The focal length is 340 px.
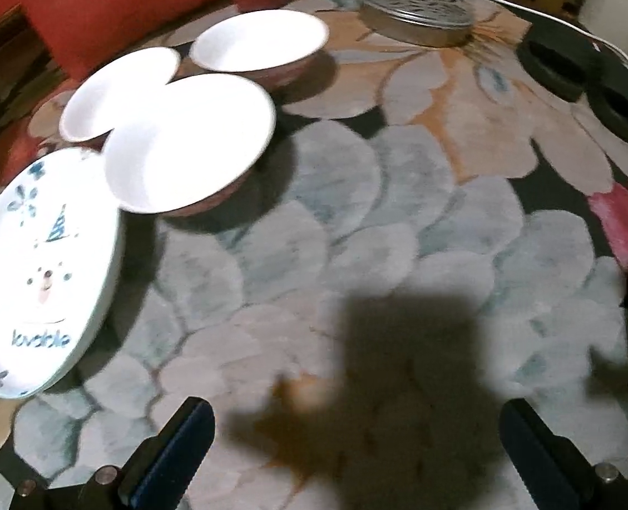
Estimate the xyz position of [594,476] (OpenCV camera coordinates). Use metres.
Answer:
(0.063, 0.049, 0.046)

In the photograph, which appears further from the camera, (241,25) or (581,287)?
(241,25)

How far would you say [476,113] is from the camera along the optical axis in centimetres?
27.2

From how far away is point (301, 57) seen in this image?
8.86 inches

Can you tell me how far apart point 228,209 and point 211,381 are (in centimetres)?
11.2

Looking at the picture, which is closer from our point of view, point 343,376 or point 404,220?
point 343,376

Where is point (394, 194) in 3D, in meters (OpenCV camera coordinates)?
(0.055, -0.043, 0.232)

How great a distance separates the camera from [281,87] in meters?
0.258

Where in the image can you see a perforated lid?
(417, 10)

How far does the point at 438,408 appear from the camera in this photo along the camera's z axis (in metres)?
0.173

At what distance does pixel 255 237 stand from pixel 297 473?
0.473 ft

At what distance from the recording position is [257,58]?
0.274 m

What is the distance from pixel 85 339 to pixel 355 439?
16.7 centimetres

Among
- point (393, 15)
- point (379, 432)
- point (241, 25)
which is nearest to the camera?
point (379, 432)

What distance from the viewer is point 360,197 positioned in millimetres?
231

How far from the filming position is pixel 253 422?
17.3 cm

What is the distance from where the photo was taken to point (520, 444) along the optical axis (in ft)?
0.247

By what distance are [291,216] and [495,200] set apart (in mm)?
151
